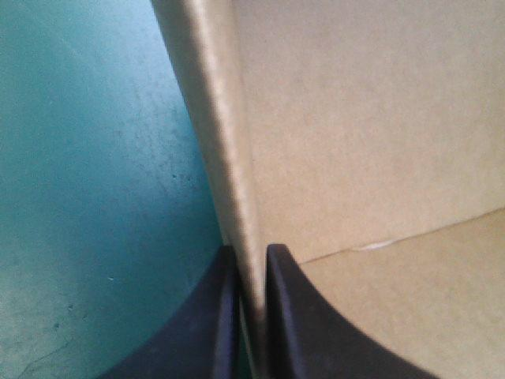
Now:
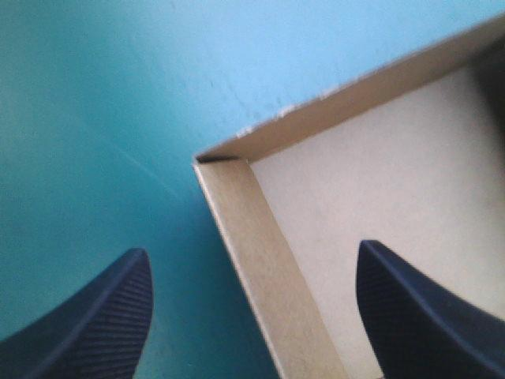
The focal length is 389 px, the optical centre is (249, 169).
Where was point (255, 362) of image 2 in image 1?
[182, 291]
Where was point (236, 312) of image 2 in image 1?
[167, 236]
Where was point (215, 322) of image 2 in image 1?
[142, 245]
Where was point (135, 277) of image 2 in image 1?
on the gripper
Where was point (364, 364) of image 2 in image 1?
hidden
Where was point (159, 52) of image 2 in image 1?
out of view
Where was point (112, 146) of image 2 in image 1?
[41, 33]
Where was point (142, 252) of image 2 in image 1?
on the gripper
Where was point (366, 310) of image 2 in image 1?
on the gripper
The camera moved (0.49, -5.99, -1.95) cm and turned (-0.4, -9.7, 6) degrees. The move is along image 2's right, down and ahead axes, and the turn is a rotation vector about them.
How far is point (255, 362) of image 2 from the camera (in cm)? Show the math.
Match in image 1: (182, 291)
Lens distortion: small
Without the rotation = (182, 291) rotated by (0.4, 9.7, -6) degrees = (261, 289)
Shift in y = 289 - 362 = -73 px
Pixels from centre = 289 - 169 = 120 px
Depth = (focal length × move down - pixels from centre × move ahead) / shift = (389 × (-5.99) - 120 × (-1.95)) / (-73) = (-2330.11 - (-234)) / (-73) = -2096.11 / (-73) = 28.7 cm
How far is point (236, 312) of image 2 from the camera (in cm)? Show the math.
Match in image 1: (167, 236)
Lens distortion: small
Without the rotation = (167, 236) rotated by (0.4, 9.7, -6) degrees = (241, 237)
Shift in y = 237 - 312 = -75 px
Pixels from centre = 237 - 169 = 68 px
Depth = (focal length × move down - pixels from centre × move ahead) / shift = (389 × (-5.99) - 68 × (-1.95)) / (-75) = (-2330.11 - (-132.6)) / (-75) = -2197.51 / (-75) = 29.3 cm
